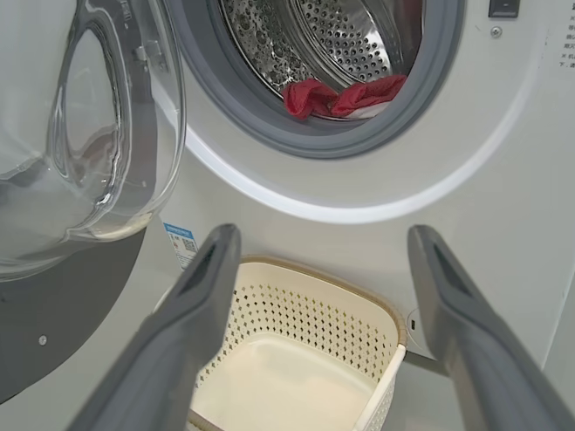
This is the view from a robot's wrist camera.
Can you tell me whether point <328, 64> or point <228, 195> is closer to the camera?
Point <228, 195>.
distance from camera to point <426, 168> in cm? No need to be exact.
43 centimeters.
Depth reading at point <303, 153> in cm? No need to be exact.
49 centimeters.
Range to point <553, 258> in cm? No need to be exact.
39 centimeters.
point <544, 19> further from lens than point <205, 68>
Nope.
